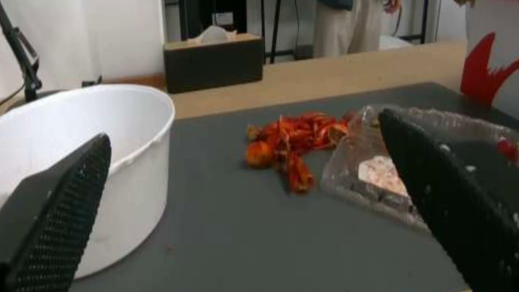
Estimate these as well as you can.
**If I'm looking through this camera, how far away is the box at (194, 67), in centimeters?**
Depth: 74 centimeters.

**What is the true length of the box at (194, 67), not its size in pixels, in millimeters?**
230 millimeters, roughly.

